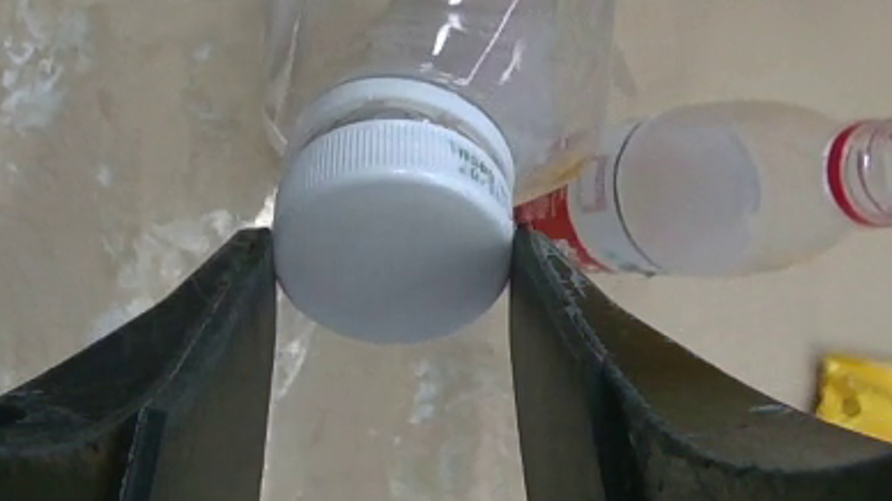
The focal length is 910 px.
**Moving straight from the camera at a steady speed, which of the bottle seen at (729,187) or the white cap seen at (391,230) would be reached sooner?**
the white cap

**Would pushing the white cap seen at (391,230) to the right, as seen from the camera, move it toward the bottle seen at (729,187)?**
yes

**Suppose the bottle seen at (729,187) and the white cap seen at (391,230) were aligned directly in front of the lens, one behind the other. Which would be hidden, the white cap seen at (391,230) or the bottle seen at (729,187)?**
the bottle

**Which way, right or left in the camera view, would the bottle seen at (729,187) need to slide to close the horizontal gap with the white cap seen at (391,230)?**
left

